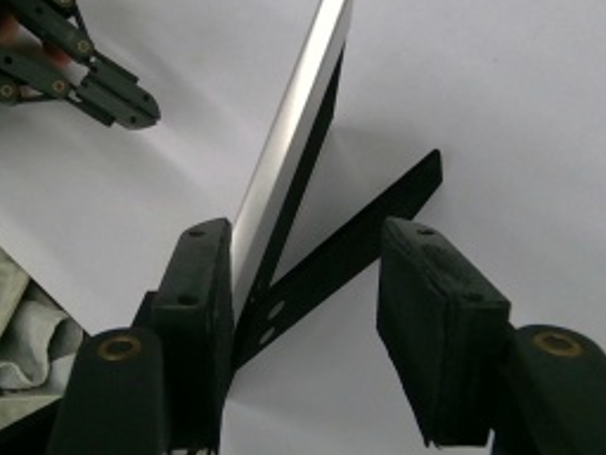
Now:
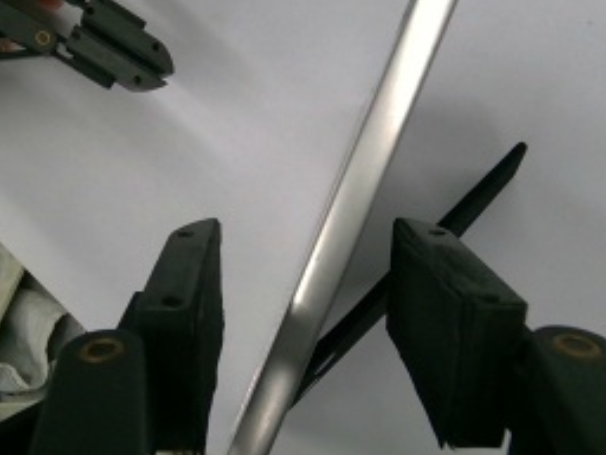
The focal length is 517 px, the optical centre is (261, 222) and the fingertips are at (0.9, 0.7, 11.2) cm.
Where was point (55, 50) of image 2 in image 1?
[67, 96]
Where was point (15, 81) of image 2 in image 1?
[25, 121]
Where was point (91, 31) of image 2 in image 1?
[96, 83]
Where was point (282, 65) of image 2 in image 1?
[248, 109]
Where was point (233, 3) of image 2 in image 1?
[207, 60]
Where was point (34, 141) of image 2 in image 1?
[41, 169]
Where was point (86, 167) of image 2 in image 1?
[86, 190]
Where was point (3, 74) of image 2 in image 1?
[15, 115]
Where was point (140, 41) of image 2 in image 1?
[134, 92]
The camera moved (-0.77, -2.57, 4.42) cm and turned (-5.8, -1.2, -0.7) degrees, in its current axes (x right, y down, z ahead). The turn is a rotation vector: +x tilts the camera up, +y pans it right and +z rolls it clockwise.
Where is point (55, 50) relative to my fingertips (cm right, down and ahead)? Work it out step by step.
Same point in image 1: (67, 96)
Lens distortion: small
With the camera's turn undone = (67, 96) rotated by (5.8, 1.2, 0.7) degrees = (75, 38)
Shift in x = 75 - 55 = 20 px
Pixels from centre = 75 - 261 = -186 px
Depth = (focal length · move right - pixels from centre · move ahead) / shift = (517 · (-0.77) - (-186) · 4.42) / 20 = (-398.09 - (-822.12)) / 20 = 424.03 / 20 = 21.2 cm
Right of the camera = (x - centre x) · depth / focal length = (55 - 261) · 21.2 / 517 = -8.4 cm
Down from the camera = (y - centre y) · depth / focal length = (50 - 222) · 21.2 / 517 = -7.1 cm
Offset = (right, down, depth) - fingertips = (-8.4, -7.1, 21.2) - (0.9, 0.7, 11.2) = (-9.3, -7.8, 10.0) cm
Would the fingertips close on that exact spot? no
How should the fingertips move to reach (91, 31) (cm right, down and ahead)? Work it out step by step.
Same point in image 1: (96, 83)
Lens distortion: small
With the camera's turn undone = (96, 83) rotated by (5.8, 1.2, 0.7) degrees = (105, 24)
Shift in x = 105 - 91 = 14 px
Pixels from centre = 105 - 261 = -156 px
Depth = (focal length · move right - pixels from centre · move ahead) / shift = (517 · (-0.77) - (-156) · 4.42) / 14 = (-398.09 - (-689.52)) / 14 = 291.43 / 14 = 20.8 cm
Right of the camera = (x - centre x) · depth / focal length = (91 - 261) · 20.8 / 517 = -6.8 cm
Down from the camera = (y - centre y) · depth / focal length = (31 - 222) · 20.8 / 517 = -7.7 cm
Offset = (right, down, depth) - fingertips = (-6.8, -7.7, 20.8) - (0.9, 0.7, 11.2) = (-7.7, -8.4, 9.6) cm
Would the fingertips close on that exact spot? no
